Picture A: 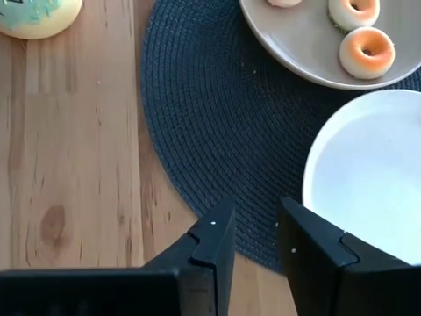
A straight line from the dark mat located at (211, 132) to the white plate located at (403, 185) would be 18.1 centimetres long.
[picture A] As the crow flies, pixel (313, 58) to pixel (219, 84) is 9.0 centimetres.
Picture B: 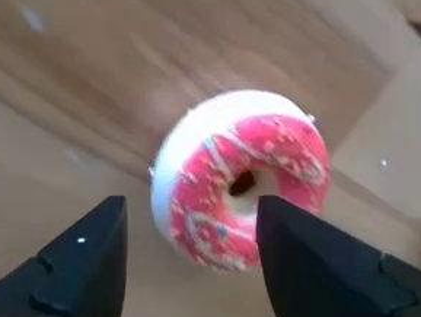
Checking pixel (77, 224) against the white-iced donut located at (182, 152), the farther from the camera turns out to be the white-iced donut located at (182, 152).
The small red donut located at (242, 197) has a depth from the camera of 12.9 centimetres.
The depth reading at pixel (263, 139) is 11.7 centimetres.
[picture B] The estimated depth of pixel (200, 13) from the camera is 11.4 centimetres.
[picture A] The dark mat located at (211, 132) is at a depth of 24.5 centimetres.
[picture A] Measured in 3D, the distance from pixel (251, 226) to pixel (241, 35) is 17.4 centimetres.
